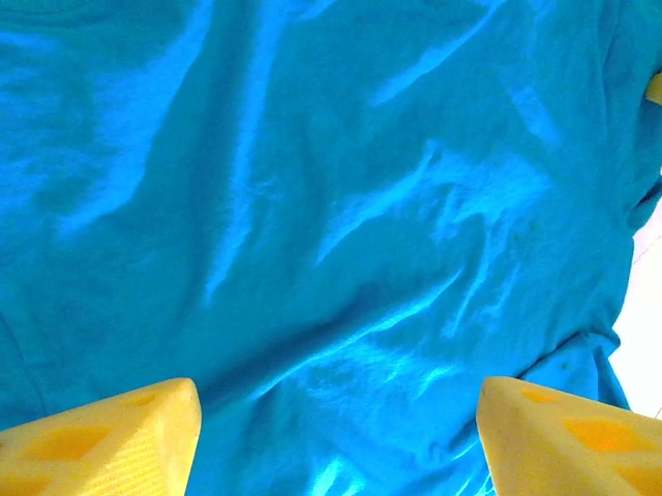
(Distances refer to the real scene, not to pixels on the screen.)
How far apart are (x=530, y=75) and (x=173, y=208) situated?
0.730 ft

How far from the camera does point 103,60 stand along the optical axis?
13.7 cm

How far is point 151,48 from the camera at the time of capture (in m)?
0.143

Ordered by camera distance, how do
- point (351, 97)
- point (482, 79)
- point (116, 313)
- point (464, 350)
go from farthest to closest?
point (464, 350) > point (482, 79) > point (351, 97) > point (116, 313)

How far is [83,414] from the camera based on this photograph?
74 mm

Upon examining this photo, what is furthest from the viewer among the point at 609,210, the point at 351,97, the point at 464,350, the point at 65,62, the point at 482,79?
the point at 609,210

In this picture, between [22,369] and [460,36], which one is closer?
[22,369]

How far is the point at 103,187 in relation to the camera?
14.8cm

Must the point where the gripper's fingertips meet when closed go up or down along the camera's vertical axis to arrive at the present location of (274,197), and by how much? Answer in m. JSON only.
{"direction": "up", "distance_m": 0.057}

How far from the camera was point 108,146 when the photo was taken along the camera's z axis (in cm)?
14.5

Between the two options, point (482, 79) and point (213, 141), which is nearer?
point (213, 141)

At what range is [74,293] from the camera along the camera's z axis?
0.151 meters

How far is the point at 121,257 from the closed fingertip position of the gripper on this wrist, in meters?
0.108

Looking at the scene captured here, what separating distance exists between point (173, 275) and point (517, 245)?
0.228 metres

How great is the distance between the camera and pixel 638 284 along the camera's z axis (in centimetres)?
41.0

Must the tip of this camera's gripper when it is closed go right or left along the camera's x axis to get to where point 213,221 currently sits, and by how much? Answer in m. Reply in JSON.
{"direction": "left", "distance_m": 0.051}

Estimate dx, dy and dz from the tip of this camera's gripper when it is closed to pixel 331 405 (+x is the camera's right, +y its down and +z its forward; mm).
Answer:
(-2, 53, 133)

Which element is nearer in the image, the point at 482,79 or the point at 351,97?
the point at 351,97

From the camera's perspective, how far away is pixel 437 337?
0.261m

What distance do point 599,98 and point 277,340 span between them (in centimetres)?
28.0

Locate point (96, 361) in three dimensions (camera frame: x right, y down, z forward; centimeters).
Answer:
(-9.3, 4.5, 16.0)

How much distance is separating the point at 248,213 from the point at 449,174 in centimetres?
12.0

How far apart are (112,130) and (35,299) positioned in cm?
6.7

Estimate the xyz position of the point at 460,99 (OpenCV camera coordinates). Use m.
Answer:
(0.071, -0.082, 0.224)

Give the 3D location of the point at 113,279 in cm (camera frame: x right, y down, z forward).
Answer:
(-8.5, 1.2, 15.7)

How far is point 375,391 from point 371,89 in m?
0.169

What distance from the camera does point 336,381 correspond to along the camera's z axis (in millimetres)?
225
